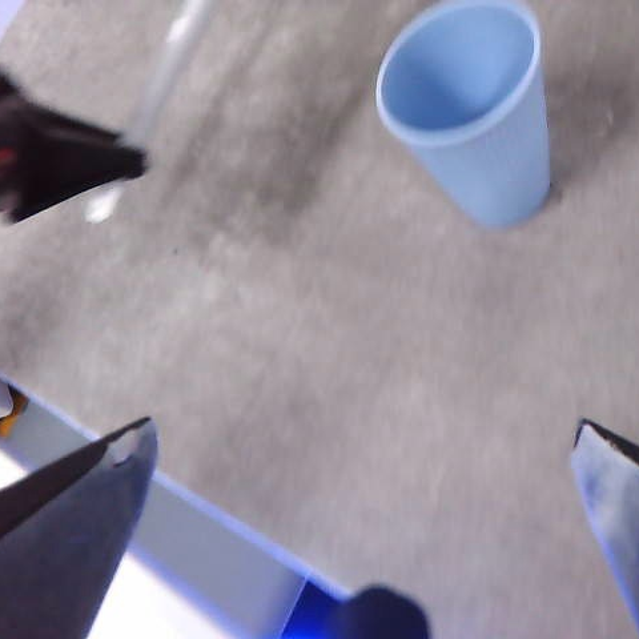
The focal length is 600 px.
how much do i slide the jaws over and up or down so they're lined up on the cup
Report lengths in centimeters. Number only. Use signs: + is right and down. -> 5.2, -7.1
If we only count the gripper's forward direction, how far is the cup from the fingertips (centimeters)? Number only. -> 24.6
